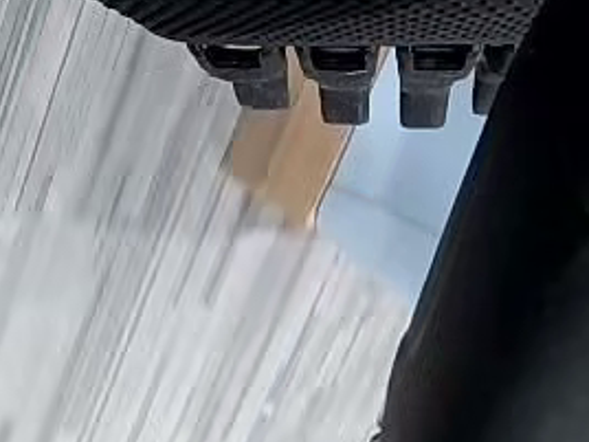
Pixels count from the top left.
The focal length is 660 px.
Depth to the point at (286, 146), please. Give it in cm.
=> 92.9 centimeters.
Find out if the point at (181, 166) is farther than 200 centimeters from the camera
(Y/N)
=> N
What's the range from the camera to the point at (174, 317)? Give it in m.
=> It's about 1.123 meters away.
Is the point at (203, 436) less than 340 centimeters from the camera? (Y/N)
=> Y
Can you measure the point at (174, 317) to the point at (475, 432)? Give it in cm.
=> Approximately 109.0 centimeters.
